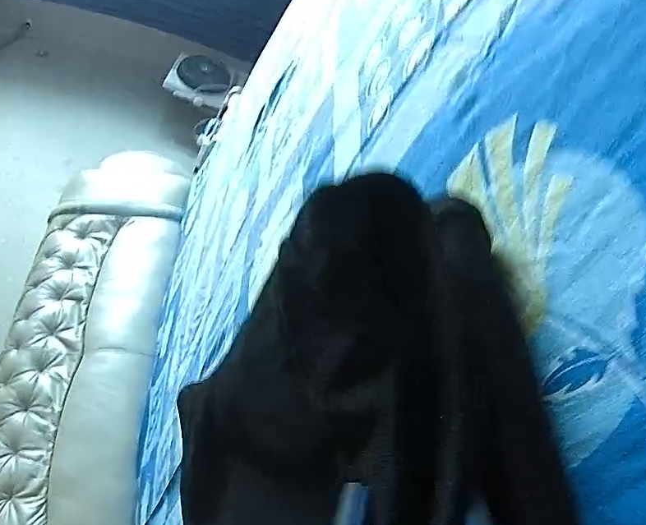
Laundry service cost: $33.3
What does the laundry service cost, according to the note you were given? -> The laundry service costs $33.3.
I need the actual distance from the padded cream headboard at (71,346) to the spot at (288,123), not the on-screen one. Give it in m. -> 1.16
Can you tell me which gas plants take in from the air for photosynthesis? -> Carbon dioxide
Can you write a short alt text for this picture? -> A dark piece of fabric lies on a blue patterned bed beside a tufted, shiny headboard.
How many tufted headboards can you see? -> There is one tufted headboard.
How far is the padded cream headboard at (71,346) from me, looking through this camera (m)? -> 1.43
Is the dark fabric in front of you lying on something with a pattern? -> Yes, it is.
